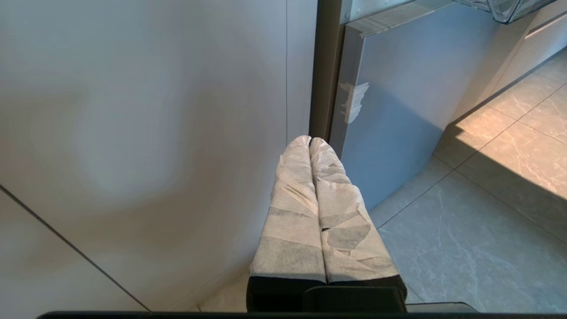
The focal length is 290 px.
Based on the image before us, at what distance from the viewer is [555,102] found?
62.50 inches

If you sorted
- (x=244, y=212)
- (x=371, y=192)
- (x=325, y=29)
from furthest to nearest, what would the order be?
1. (x=371, y=192)
2. (x=244, y=212)
3. (x=325, y=29)

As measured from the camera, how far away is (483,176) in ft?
4.134

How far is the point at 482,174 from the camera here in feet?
4.161

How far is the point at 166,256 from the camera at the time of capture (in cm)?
68.3

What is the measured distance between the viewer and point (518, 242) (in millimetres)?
1050

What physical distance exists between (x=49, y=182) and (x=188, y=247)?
36.4 cm

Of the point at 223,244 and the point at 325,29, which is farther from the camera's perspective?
the point at 223,244

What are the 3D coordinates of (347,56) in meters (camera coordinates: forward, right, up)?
(0.539, 0.125, 0.197)

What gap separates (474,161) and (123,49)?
145.5 cm

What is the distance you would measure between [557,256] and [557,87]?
119.7 centimetres

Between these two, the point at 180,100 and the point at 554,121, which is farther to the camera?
the point at 554,121

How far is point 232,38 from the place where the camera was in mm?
437

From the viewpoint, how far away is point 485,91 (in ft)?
4.503

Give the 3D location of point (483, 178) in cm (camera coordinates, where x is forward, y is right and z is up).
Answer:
(125.6, 88.9, -7.1)

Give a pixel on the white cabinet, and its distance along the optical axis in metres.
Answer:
[133, 133], 0.439 metres

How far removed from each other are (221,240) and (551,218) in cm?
125.4

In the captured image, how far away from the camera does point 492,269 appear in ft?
3.233
